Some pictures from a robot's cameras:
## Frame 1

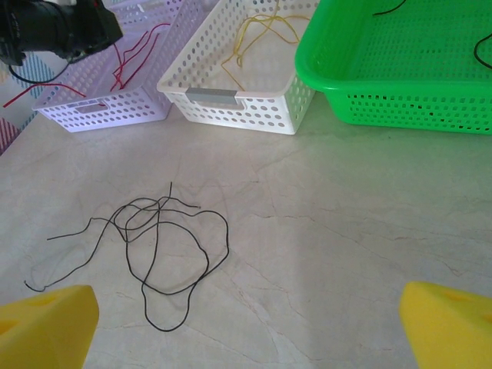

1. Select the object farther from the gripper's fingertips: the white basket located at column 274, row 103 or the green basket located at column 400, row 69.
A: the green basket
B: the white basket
A
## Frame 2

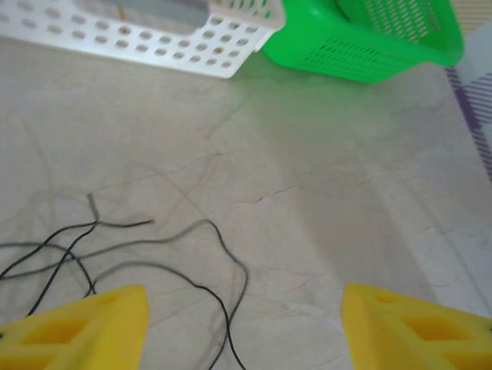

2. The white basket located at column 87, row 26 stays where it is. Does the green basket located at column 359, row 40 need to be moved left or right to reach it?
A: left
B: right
A
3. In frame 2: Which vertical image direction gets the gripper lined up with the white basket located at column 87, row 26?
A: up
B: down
A
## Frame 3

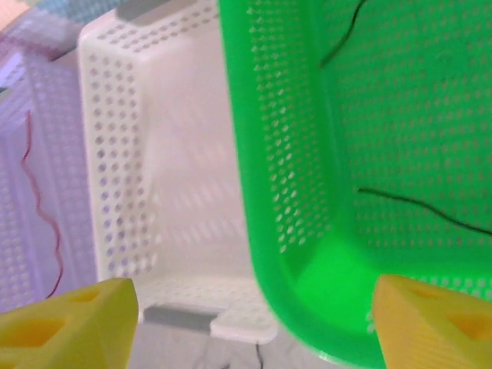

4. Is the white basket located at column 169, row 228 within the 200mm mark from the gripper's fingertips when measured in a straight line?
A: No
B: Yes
A
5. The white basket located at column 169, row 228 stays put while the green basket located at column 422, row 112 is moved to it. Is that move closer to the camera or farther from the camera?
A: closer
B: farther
B
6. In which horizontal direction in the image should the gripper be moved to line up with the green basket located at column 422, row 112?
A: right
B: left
A
